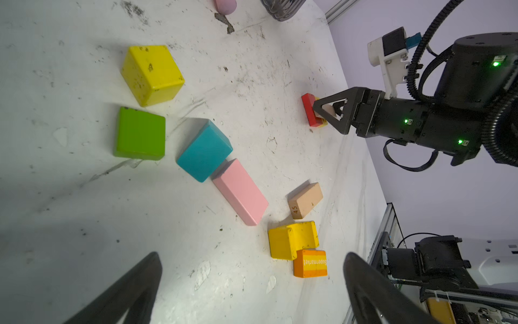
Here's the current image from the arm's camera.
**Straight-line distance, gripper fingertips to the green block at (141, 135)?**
10.8 cm.

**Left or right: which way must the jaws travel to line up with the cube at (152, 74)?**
Left.

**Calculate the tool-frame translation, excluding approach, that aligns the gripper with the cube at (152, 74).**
Left by 7.1 cm; up by 8.0 cm.

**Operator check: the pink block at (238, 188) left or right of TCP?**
Left.

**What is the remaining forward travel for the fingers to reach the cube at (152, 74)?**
8.0 cm.

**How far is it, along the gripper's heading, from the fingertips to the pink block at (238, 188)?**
8.5 cm.

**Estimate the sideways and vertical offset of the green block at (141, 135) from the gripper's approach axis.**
Left by 7.8 cm; up by 4.4 cm.

